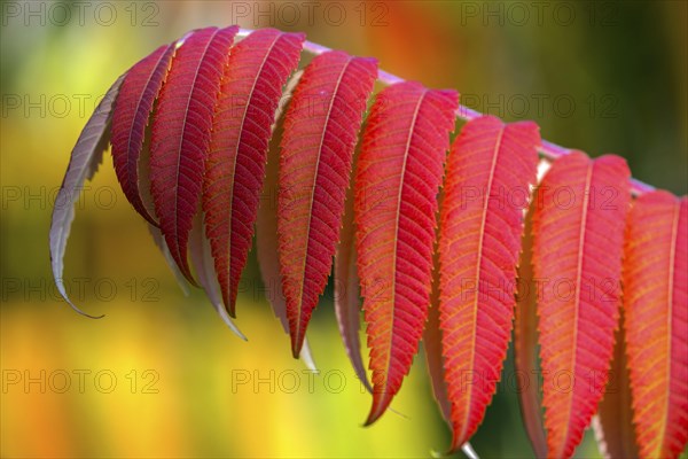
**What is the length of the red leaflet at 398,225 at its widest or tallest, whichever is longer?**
The physical length of the red leaflet at 398,225 comes to roughly 3.5 inches.

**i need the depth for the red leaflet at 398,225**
The picture puts the red leaflet at 398,225 at a depth of 12.2 inches.

